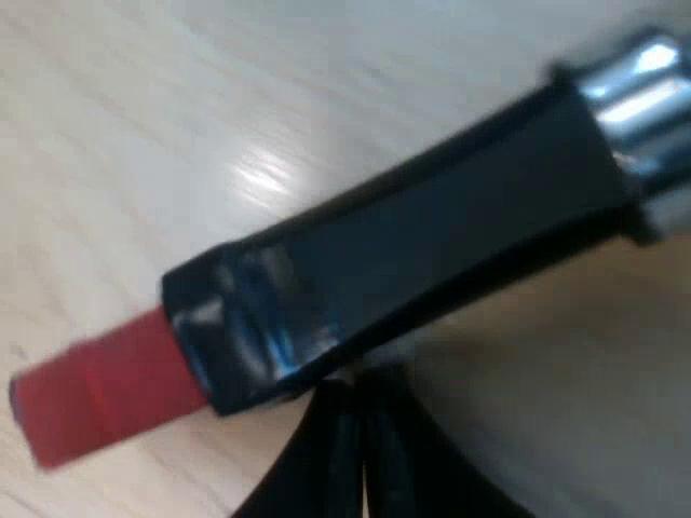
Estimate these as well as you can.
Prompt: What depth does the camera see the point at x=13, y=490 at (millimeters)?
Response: 171 mm

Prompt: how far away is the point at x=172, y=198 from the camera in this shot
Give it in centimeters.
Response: 12.6 cm

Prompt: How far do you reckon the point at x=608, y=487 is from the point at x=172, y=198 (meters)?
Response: 0.090 m

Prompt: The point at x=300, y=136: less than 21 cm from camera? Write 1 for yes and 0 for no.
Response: 1

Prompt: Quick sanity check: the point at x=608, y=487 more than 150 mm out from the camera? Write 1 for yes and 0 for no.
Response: 0

